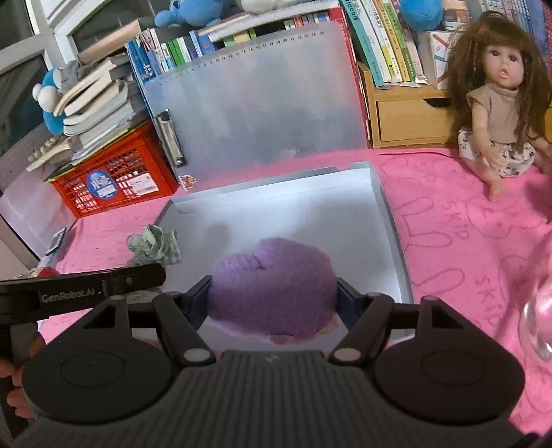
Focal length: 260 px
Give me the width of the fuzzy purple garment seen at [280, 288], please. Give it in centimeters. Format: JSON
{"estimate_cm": 6.0}
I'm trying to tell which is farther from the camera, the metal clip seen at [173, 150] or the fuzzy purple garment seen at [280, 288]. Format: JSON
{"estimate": "metal clip"}
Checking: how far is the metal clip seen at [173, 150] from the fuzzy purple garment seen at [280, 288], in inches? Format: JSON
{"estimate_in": 14.1}
